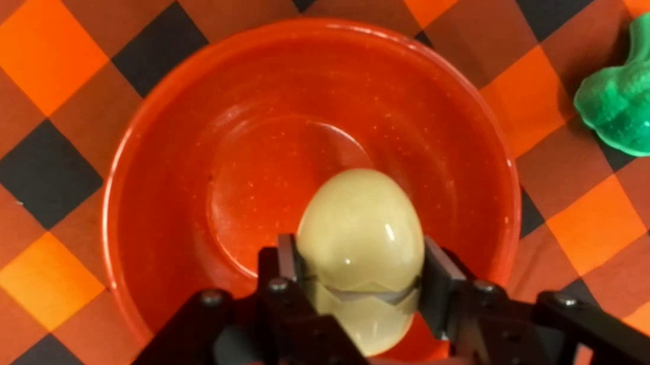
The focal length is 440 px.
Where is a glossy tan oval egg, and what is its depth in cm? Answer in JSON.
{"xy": [358, 224], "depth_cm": 14.2}
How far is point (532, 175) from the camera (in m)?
0.224
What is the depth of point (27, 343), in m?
0.242
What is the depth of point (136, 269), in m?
0.185
